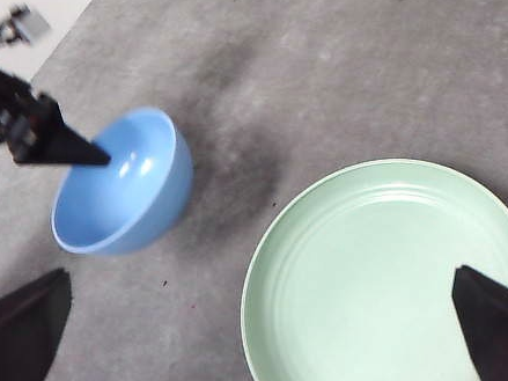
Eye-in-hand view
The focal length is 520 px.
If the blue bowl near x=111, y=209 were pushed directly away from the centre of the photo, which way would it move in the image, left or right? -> left
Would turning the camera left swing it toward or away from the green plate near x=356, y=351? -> away from
